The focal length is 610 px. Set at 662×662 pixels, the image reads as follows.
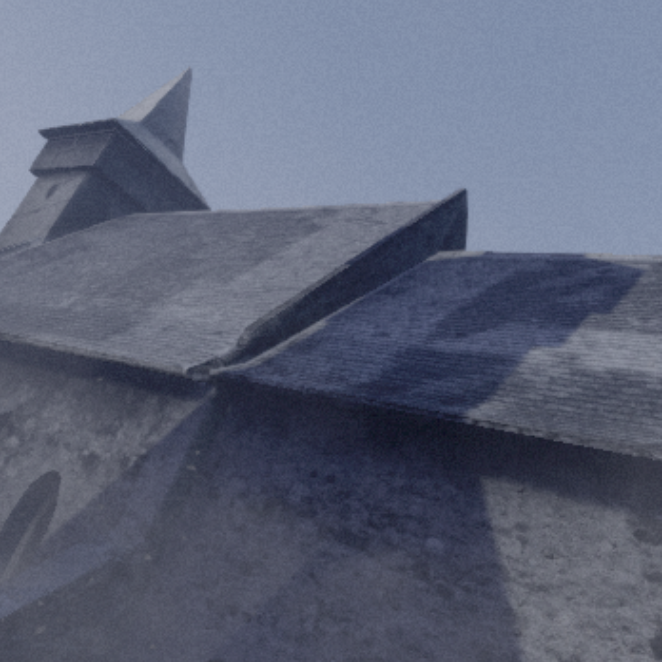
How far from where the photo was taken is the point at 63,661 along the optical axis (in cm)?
717

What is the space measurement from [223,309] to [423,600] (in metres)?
6.07

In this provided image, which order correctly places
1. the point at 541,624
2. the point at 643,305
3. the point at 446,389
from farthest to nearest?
the point at 643,305 → the point at 446,389 → the point at 541,624

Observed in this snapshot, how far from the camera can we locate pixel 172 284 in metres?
12.4

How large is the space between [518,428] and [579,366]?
184cm

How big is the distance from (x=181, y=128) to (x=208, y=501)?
62.5 ft

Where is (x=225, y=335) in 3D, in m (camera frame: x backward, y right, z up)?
(-9.30, -1.53, -0.08)

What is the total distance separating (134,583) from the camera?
768cm

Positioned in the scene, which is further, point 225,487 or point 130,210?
point 130,210

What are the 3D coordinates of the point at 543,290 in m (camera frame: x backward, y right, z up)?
(-9.38, 3.40, 0.65)

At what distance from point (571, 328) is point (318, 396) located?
345 cm

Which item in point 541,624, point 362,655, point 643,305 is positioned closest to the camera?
point 541,624

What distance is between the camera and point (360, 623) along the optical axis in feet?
19.9

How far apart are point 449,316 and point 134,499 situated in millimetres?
4998

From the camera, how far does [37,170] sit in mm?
22044

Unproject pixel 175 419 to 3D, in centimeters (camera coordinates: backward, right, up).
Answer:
(-849, -205, -120)

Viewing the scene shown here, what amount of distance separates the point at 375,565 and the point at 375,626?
0.57 meters

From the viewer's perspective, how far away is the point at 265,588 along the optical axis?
6885 mm

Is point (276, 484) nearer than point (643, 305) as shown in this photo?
Yes

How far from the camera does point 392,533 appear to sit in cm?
633

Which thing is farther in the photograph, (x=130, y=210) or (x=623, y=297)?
(x=130, y=210)

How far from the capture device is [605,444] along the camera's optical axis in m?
4.88

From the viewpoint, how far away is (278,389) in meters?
8.20
